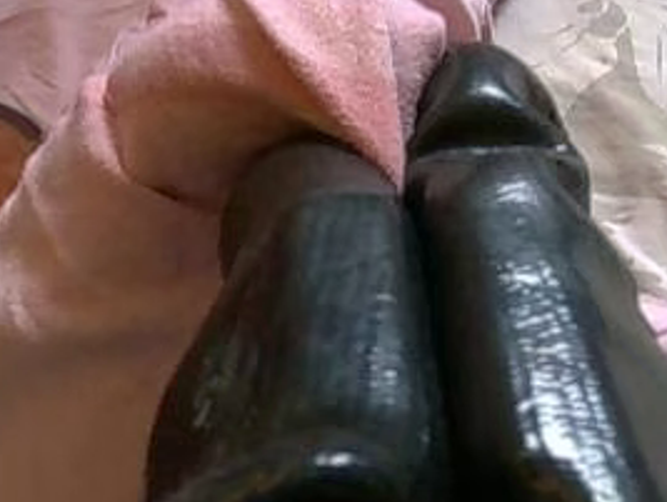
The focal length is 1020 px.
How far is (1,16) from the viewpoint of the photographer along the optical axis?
584mm

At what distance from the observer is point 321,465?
0.076 metres

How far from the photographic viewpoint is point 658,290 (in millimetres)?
414

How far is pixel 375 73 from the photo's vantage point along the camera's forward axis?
8.4cm

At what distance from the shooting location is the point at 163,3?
0.502 meters

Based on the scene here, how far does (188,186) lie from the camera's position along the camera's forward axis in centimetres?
9.8

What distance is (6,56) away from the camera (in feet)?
1.843
